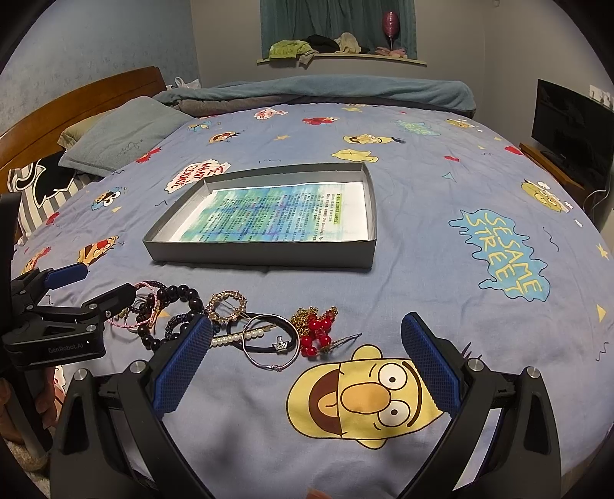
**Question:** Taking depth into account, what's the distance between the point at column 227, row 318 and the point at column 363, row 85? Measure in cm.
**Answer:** 120.7

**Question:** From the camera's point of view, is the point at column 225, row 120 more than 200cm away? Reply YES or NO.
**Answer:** NO

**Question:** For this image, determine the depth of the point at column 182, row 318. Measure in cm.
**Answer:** 21.2

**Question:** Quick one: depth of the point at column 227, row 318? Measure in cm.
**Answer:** 19.8

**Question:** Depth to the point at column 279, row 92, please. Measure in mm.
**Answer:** 1001

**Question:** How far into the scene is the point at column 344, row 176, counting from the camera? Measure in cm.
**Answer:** 36.0

